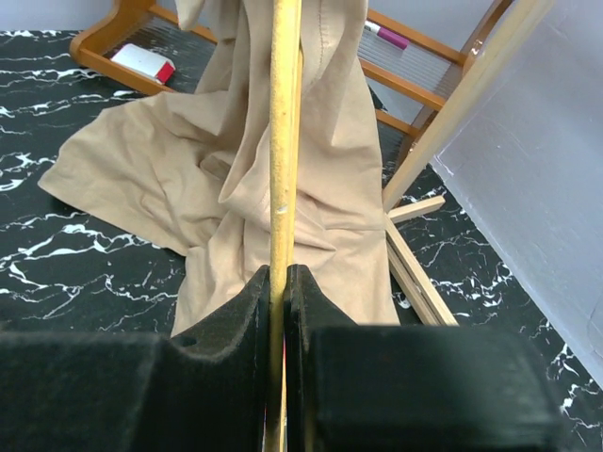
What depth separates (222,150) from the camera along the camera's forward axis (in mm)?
409

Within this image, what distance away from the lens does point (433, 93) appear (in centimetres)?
44.8

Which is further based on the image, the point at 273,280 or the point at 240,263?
the point at 240,263

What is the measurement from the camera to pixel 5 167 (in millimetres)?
410

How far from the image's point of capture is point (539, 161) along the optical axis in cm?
48.9

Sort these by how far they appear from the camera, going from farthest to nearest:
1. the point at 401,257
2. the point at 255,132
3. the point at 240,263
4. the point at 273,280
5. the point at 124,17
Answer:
the point at 124,17 > the point at 401,257 > the point at 240,263 > the point at 255,132 > the point at 273,280

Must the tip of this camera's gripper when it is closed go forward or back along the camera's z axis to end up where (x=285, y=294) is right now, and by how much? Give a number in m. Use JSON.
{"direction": "back", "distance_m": 0.032}

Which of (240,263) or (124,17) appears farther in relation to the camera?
(124,17)

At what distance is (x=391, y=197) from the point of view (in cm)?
43.5

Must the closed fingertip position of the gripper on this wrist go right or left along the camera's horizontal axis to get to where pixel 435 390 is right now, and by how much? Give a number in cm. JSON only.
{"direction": "right", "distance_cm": 1.9}

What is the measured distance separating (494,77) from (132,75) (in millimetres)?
446

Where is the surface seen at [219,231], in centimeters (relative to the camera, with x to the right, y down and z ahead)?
(-8.1, 0.2, 36.3)

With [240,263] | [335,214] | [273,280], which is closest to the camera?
[273,280]

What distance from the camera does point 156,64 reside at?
0.53m

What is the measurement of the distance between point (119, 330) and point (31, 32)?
1.557 feet

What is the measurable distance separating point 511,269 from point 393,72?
328mm

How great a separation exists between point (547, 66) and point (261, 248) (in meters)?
0.43

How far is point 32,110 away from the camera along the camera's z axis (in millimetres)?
460

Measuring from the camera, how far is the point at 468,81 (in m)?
0.31

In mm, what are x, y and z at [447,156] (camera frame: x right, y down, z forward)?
(239, -120, 609)

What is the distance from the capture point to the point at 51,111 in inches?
18.38

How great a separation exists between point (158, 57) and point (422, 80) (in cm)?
37.8

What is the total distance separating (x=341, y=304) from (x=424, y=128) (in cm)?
28.4

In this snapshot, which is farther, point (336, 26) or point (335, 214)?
point (335, 214)

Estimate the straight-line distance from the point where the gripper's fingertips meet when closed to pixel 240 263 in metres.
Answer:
0.21

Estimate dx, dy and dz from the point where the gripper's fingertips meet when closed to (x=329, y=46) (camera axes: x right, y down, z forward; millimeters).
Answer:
(27, -148, 114)

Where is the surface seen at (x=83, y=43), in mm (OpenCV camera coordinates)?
(-295, -251, 494)
